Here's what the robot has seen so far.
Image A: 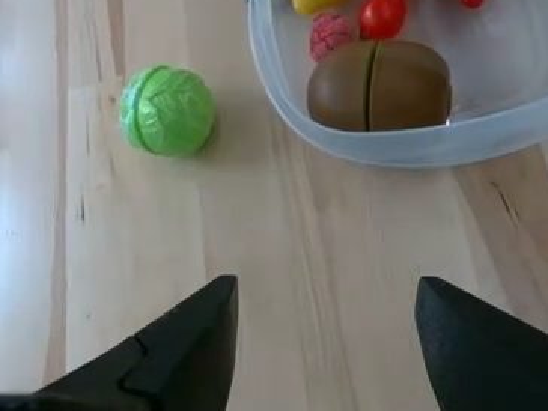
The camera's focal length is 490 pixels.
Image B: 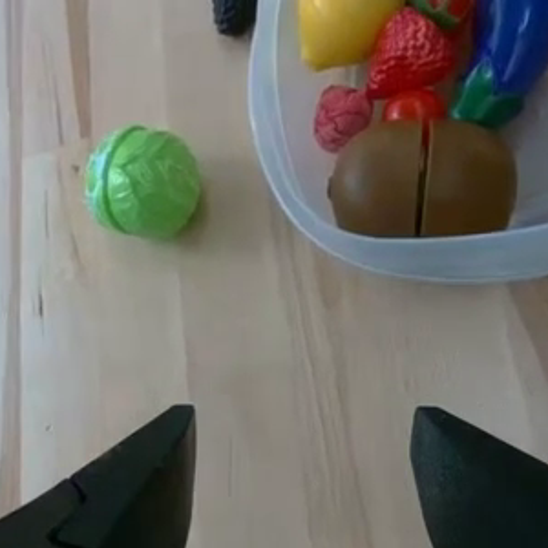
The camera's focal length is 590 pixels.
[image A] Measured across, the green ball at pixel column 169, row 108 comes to 49 millimetres.
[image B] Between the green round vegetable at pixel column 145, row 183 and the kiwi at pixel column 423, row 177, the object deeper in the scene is the green round vegetable.
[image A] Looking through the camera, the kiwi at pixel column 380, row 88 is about 208 millimetres away.
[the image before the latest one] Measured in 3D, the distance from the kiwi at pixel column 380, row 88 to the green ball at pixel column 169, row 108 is 107 millimetres.
